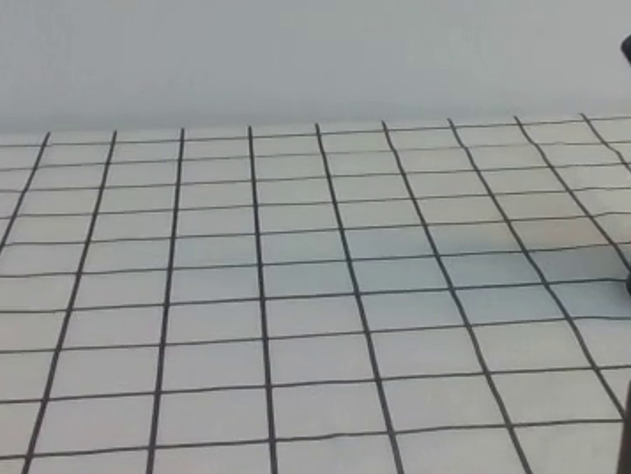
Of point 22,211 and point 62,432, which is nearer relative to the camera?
point 62,432

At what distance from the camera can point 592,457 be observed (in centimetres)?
41.9

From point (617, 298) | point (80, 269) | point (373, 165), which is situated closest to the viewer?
point (617, 298)

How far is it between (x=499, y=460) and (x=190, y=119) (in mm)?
440

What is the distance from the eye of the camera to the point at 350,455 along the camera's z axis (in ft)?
1.390

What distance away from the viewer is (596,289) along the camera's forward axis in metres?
0.542

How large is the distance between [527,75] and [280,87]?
18.0 centimetres

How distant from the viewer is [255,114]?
78.7 cm

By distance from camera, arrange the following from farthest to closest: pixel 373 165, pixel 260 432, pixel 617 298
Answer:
pixel 373 165 > pixel 617 298 > pixel 260 432

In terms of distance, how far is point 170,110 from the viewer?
2.574ft

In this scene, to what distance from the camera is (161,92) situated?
77.8cm

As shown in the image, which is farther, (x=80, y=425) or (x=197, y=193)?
(x=197, y=193)

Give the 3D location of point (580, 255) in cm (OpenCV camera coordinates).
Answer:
(14.2, 1.0, 57.8)

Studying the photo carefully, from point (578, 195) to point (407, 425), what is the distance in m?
0.265

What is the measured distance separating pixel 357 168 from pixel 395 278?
160 millimetres

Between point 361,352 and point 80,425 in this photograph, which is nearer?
point 80,425

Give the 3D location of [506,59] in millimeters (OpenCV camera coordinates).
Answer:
(138, -128, 774)

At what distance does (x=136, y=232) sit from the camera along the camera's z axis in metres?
0.620

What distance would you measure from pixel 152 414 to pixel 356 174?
28.5cm

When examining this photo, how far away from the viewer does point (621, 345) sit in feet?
1.618

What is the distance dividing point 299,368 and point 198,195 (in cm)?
21.5

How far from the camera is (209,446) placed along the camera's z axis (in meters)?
0.431

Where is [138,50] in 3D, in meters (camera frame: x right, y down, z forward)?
(-0.126, -0.134, 0.762)
